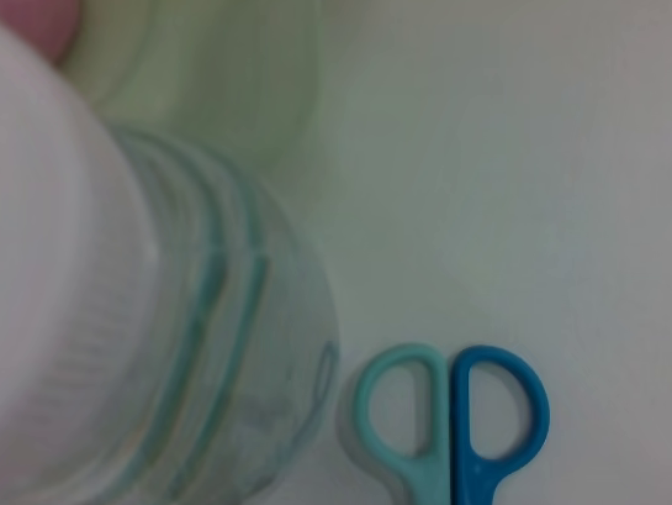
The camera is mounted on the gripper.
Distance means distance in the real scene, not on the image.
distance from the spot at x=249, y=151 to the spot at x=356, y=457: 0.098 meters
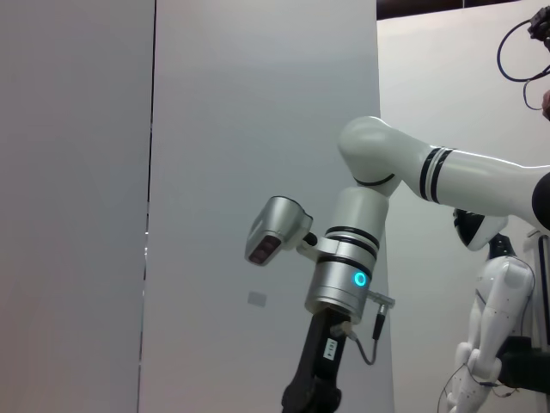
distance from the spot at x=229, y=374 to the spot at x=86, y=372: 0.214 meters
